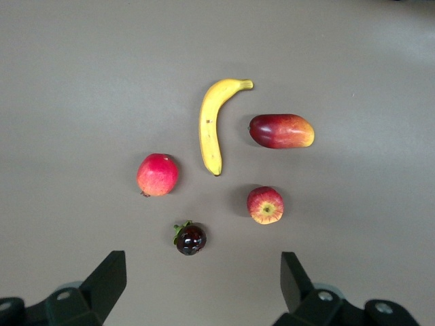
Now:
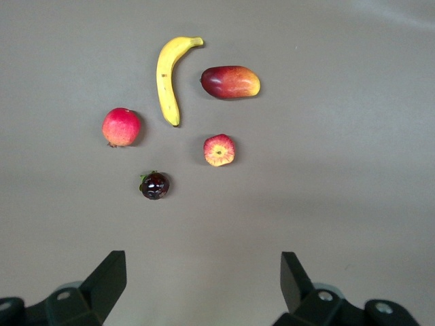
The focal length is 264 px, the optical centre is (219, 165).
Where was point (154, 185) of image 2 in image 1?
[191, 239]
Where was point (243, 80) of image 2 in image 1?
[298, 131]
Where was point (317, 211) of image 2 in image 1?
[364, 270]
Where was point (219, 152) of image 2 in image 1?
[267, 209]
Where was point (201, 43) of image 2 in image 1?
[251, 86]
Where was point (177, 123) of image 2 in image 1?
[219, 172]
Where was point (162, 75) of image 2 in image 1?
[207, 121]
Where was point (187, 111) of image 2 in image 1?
[229, 158]
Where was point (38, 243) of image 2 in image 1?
hidden
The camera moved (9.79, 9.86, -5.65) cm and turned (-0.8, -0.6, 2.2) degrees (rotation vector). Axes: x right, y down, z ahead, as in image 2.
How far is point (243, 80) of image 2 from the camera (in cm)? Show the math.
Match in image 1: (298, 131)
Lens distortion: small
Corrected for the turn = (298, 131) rotated by (0.8, 0.6, -2.2) degrees = (300, 124)
Shift in x = 300 - 243 = 57 px
Pixels from centre = 300 - 219 = 81 px
Depth = (focal length · move right - pixels from centre · move ahead) / shift = (264 · 9.79 - 81 · (-5.65)) / 57 = (2584.56 - (-457.65)) / 57 = 3042.21 / 57 = 53.4 cm
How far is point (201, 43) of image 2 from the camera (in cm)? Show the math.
Match in image 1: (251, 86)
Lens distortion: small
Corrected for the turn = (251, 86) rotated by (0.8, 0.6, -2.2) degrees = (251, 81)
Shift in x = 251 - 201 = 50 px
Pixels from centre = 251 - 219 = 32 px
Depth = (focal length · move right - pixels from centre · move ahead) / shift = (264 · 9.79 - 32 · (-5.65)) / 50 = (2584.56 - (-180.8)) / 50 = 2765.36 / 50 = 55.3 cm
